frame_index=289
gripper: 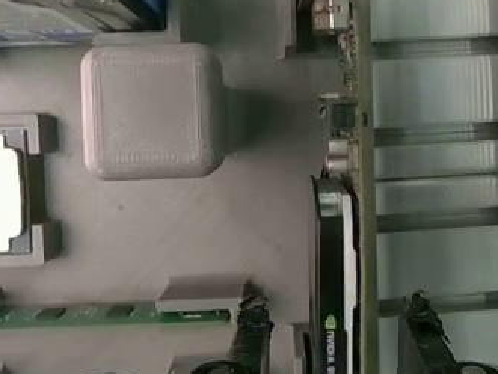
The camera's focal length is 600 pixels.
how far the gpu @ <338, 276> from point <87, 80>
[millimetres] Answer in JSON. {"estimate_mm": 104}
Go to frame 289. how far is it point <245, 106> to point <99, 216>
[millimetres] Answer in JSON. {"estimate_mm": 82}
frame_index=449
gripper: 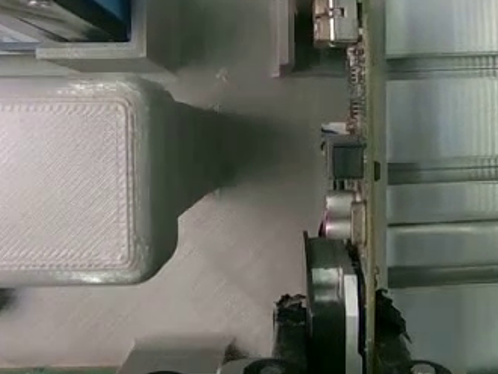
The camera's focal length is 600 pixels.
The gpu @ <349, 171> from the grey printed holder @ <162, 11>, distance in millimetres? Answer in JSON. {"estimate_mm": 92}
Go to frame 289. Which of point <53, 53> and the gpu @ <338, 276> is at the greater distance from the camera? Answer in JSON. {"estimate": "point <53, 53>"}
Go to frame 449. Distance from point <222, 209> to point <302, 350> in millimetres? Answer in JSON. {"estimate_mm": 103}
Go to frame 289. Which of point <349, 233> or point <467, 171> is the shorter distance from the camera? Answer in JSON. {"estimate": "point <349, 233>"}
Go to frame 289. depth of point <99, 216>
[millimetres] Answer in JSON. {"estimate_mm": 274}
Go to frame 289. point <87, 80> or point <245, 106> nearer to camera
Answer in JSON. {"estimate": "point <87, 80>"}
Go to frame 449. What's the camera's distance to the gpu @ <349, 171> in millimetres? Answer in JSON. {"estimate_mm": 145}
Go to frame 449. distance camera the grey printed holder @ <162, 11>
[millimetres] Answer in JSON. {"estimate_mm": 197}
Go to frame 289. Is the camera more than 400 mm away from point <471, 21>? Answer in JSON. {"estimate": false}
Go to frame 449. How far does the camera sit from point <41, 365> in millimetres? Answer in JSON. {"estimate_mm": 232}
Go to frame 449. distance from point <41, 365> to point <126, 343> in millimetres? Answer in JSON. {"estimate_mm": 32}
